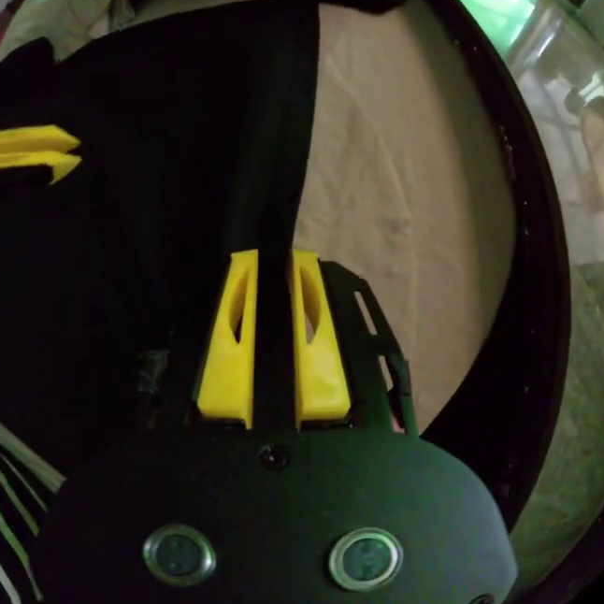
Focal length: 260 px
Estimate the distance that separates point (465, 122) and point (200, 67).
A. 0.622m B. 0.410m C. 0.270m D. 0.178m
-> C. 0.270m
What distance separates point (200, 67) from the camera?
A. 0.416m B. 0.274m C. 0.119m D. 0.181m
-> D. 0.181m
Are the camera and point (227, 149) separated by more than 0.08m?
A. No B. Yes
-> B. Yes
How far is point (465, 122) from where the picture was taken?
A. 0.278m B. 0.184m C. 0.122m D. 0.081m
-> B. 0.184m
